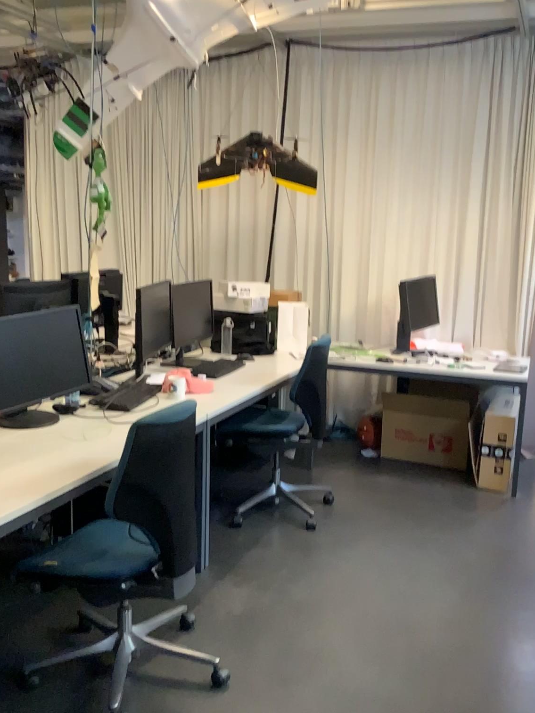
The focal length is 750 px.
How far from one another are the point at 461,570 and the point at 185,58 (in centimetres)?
297

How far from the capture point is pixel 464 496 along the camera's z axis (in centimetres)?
439

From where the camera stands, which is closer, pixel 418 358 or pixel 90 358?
pixel 90 358

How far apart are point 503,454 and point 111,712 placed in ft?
9.62

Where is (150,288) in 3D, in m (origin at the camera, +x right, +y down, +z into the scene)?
(-0.57, -0.33, 3.72)

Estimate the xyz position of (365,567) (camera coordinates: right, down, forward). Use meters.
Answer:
(0.45, 0.98, 3.44)

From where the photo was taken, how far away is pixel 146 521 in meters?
2.39

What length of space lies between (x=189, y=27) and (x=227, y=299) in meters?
1.68

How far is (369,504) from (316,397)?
68 cm

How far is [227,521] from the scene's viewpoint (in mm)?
3883

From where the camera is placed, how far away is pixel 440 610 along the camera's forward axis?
3064 mm

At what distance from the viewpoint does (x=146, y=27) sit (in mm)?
3810

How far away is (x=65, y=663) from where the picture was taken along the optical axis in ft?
8.59

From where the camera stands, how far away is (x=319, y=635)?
286 cm

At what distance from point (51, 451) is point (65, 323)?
654 mm

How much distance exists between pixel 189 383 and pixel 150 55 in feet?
5.65

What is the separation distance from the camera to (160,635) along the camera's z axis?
109 inches

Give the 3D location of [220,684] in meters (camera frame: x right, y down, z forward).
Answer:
(-0.16, 1.10, 2.51)

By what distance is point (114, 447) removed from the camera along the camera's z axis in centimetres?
273
